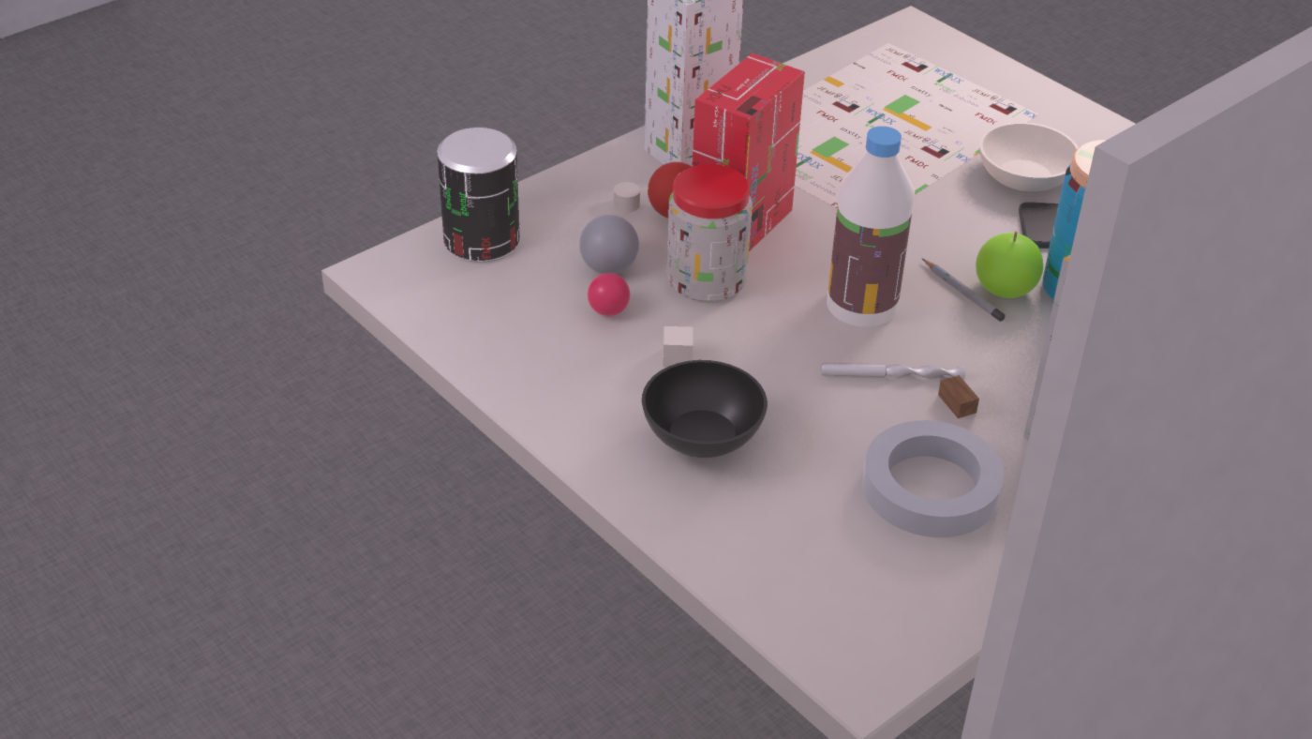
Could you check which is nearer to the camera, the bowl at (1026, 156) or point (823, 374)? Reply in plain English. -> Comparing how far the bowl at (1026, 156) and point (823, 374) are from the camera, the nearer is point (823, 374).
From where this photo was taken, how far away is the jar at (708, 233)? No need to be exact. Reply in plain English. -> The camera is separated from the jar at (708, 233) by 1.5 meters.
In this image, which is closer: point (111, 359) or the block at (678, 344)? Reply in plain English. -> Between the block at (678, 344) and point (111, 359), the nearer to the camera turns out to be the block at (678, 344).
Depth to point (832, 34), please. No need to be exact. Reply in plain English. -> Measured from the camera, point (832, 34) is 3.2 meters away.
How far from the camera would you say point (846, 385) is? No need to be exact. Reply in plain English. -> By my estimate, point (846, 385) is 1.5 meters from the camera.
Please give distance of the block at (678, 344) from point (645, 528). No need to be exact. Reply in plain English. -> Straight-line distance, the block at (678, 344) to point (645, 528): 0.2 meters.
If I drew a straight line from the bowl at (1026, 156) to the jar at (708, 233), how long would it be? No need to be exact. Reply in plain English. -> From the bowl at (1026, 156) to the jar at (708, 233) it is 0.4 meters.
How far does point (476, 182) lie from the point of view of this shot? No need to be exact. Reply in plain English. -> The range from the camera to point (476, 182) is 1.6 meters.
